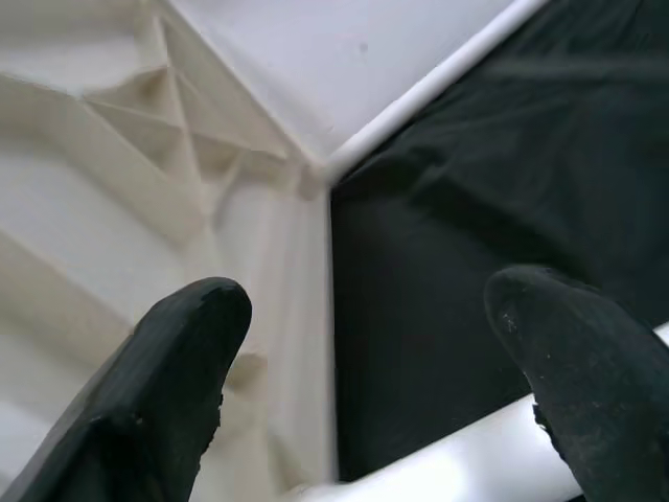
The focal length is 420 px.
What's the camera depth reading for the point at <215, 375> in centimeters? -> 8.1
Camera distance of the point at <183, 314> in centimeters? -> 7.4
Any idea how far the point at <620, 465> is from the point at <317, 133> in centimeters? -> 56.8
